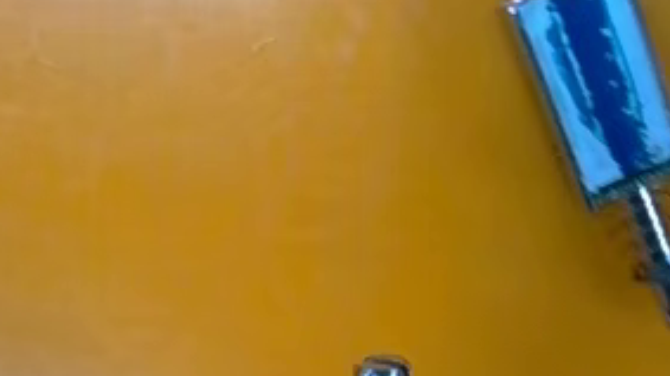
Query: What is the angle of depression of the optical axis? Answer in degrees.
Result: 77°
